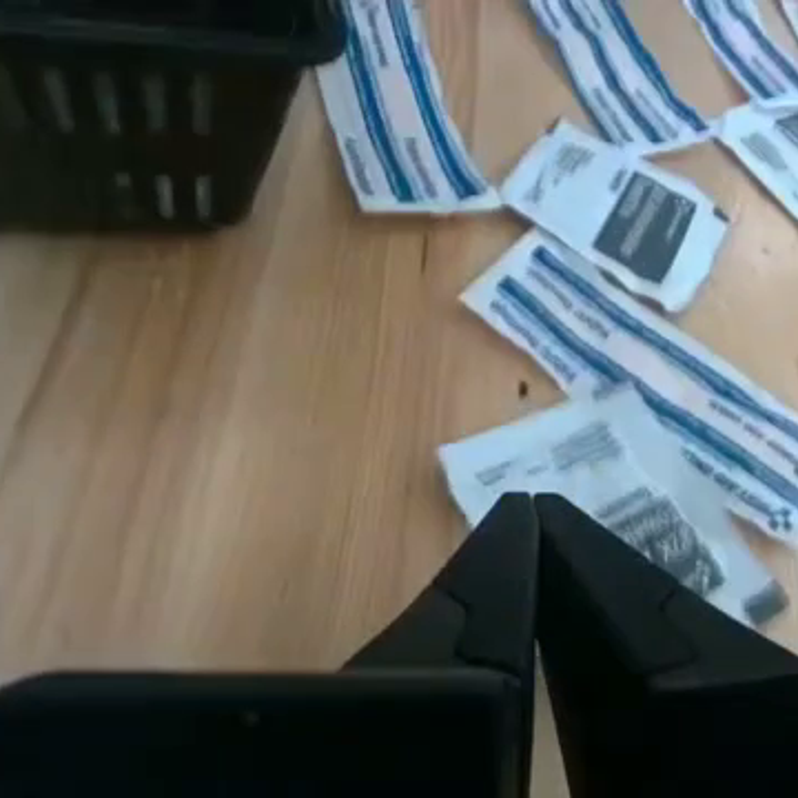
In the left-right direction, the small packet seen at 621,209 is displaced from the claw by 30 mm right.
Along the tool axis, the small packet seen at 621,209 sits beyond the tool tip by 101 mm.
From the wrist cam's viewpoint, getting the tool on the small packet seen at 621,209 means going up.
